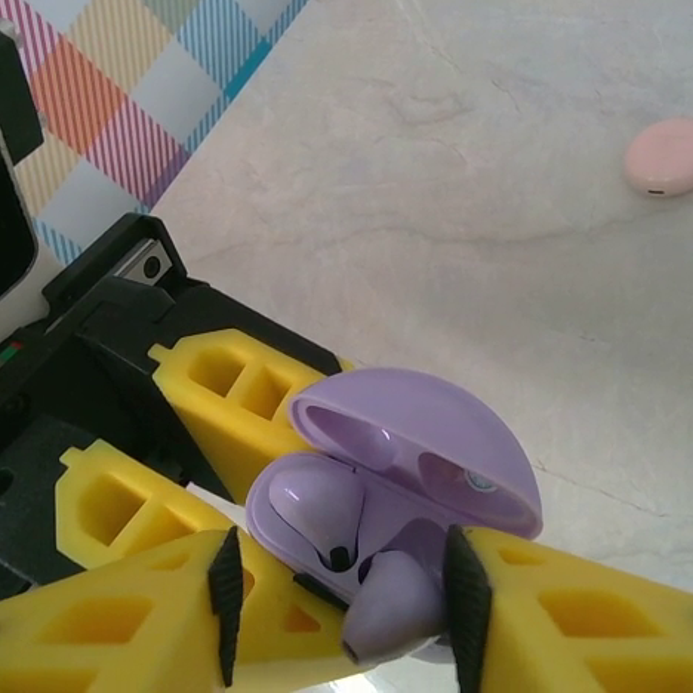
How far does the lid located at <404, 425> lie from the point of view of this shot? 9.3 centimetres
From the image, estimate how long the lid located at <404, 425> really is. 4.0 centimetres
